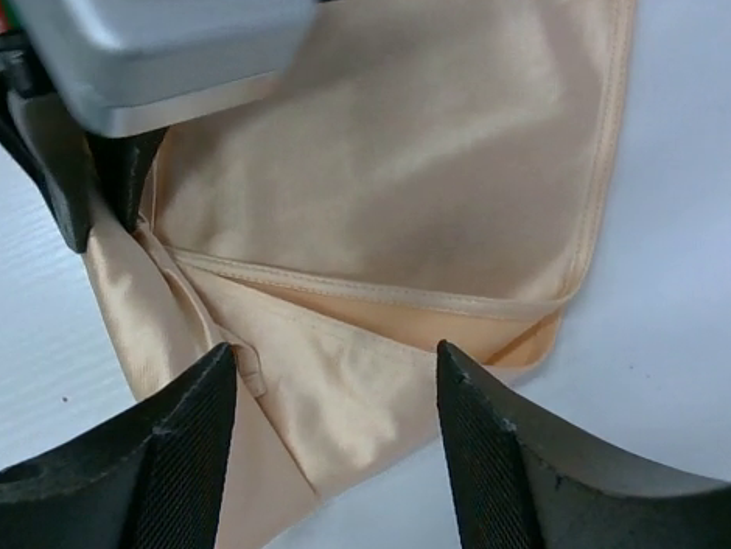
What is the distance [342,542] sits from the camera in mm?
246

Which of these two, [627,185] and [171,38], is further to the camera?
[627,185]

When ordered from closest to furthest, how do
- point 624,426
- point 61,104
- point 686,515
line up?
point 686,515
point 61,104
point 624,426

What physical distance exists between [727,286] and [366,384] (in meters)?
0.154

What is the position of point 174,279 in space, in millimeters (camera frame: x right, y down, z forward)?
(-78, 2, 246)

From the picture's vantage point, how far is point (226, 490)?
9.41 inches

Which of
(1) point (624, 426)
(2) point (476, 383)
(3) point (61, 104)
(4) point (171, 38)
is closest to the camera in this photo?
(4) point (171, 38)

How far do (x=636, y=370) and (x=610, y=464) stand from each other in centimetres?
18.7

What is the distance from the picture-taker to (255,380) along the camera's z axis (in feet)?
0.814

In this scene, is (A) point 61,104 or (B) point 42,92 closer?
(B) point 42,92

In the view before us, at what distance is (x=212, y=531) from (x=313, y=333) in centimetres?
13.2

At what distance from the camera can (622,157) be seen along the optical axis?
0.850ft

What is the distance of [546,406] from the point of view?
0.824ft

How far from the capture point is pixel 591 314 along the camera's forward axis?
0.834 ft

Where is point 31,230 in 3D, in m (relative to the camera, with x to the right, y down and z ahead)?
(-0.144, -0.019, 0.255)

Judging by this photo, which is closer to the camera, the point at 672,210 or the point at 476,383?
the point at 476,383

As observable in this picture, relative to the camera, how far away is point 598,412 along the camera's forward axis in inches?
9.88

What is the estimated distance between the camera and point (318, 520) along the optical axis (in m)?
0.246

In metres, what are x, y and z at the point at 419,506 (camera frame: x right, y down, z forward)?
(0.022, 0.094, 0.247)

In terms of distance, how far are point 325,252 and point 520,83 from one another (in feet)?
0.359

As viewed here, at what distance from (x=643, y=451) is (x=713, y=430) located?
30 mm

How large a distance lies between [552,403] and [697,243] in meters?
0.090

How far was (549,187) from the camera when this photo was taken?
25.8cm
